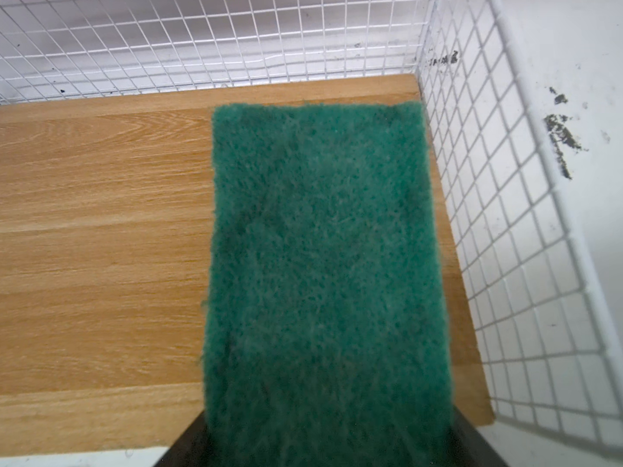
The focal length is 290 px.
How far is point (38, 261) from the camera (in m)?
0.151
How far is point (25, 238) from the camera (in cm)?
15.6
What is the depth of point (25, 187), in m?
0.168
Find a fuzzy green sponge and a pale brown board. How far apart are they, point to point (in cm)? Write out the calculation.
Fuzzy green sponge: pixel (327, 361), depth: about 7.7 cm
Pale brown board: pixel (64, 232), depth: about 15.6 cm
Difference in the image plane: about 14.6 cm
Depth difference = 15.6 - 7.7 = 7.9 cm
Total distance = sqrt(difference in the image plane^2 + depth difference^2) = sqrt(14.6^2 + 7.9^2) = 16.6 cm
